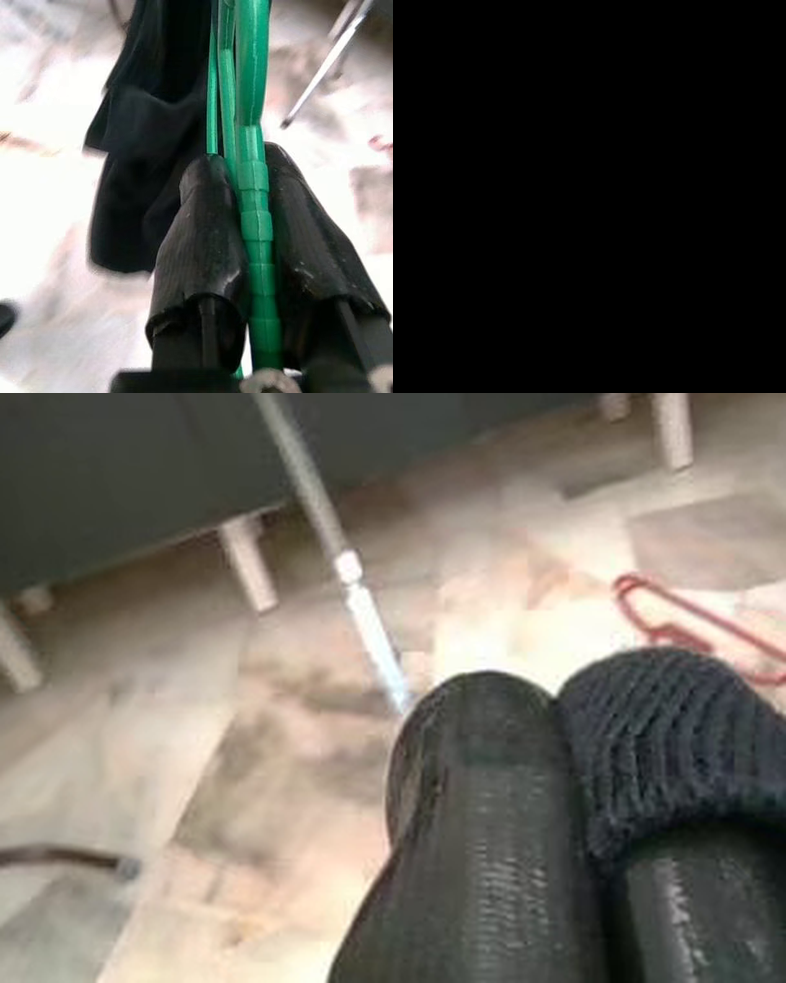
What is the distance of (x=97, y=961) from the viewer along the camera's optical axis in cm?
121.6

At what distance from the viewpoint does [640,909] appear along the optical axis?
0.062 m

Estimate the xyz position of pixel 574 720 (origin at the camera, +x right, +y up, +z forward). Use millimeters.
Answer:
(14, -2, 80)

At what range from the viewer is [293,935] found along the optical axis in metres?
1.164

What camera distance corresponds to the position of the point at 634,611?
1418mm

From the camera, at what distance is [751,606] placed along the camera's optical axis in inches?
53.47

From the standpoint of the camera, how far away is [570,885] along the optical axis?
63mm

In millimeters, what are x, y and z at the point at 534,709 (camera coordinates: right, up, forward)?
(11, -2, 82)

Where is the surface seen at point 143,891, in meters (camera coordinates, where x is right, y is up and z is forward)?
(-0.291, -0.238, 1.281)

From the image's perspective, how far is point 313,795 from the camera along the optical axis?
132.5 cm

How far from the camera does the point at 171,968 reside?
117.8cm

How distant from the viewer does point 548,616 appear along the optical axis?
146.6 cm
